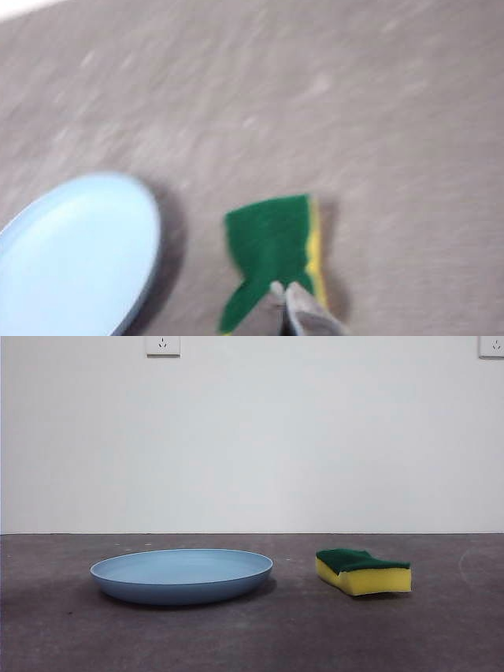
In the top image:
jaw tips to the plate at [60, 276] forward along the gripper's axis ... 28.0 centimetres.
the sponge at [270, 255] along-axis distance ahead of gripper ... 19.0 centimetres.
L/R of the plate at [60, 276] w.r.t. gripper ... Left.
